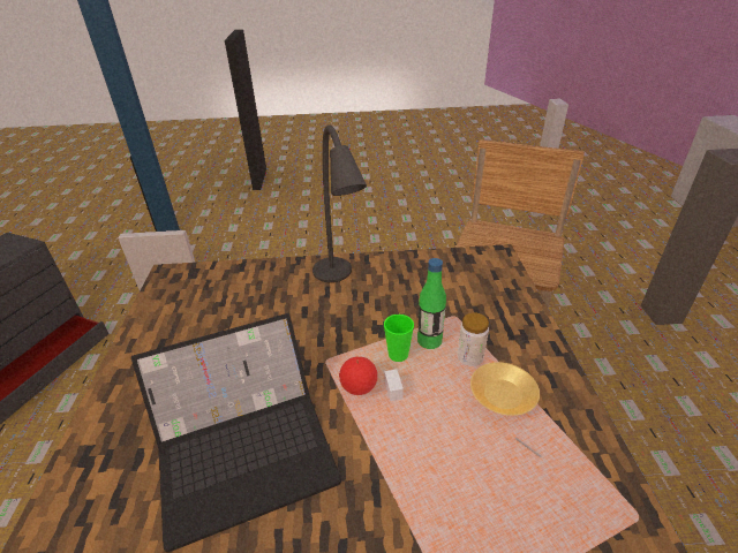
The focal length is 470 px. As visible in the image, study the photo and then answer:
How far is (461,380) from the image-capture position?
3.358ft

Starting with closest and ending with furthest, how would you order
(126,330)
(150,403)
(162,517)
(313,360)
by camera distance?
(162,517), (150,403), (313,360), (126,330)

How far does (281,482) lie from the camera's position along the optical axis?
2.740ft

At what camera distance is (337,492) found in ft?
2.722

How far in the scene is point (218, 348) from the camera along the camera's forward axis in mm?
918

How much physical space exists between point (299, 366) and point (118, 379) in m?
0.432

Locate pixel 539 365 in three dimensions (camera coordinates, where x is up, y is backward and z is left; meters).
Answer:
(-0.203, -1.056, -0.386)

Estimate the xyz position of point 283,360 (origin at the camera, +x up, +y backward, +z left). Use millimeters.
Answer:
(-172, -961, 177)

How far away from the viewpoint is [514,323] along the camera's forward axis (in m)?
1.170

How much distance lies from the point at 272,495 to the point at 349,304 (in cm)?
54.1

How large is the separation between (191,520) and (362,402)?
37.6 cm

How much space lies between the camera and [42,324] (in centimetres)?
213.2

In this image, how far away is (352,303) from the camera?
1247mm

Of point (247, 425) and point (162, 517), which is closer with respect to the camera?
point (162, 517)

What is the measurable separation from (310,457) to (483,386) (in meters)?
0.393

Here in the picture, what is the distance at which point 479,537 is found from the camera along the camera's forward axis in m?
0.761

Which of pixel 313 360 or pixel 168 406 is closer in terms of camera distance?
pixel 168 406
